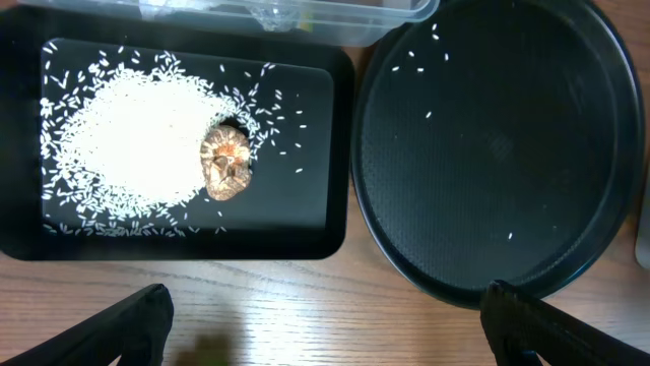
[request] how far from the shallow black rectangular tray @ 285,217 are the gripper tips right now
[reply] The shallow black rectangular tray @ 285,217 is 0.232 metres away.
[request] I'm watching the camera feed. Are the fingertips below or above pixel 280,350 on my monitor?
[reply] In the photo, the fingertips are above pixel 280,350.
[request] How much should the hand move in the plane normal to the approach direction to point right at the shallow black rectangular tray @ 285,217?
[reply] The alignment correction needed for the shallow black rectangular tray @ 285,217 in the tool frame is 0.041 metres left and 0.100 metres down.
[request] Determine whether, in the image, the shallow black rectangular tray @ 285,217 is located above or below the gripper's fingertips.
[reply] The shallow black rectangular tray @ 285,217 appears above the gripper's fingertips in the image.
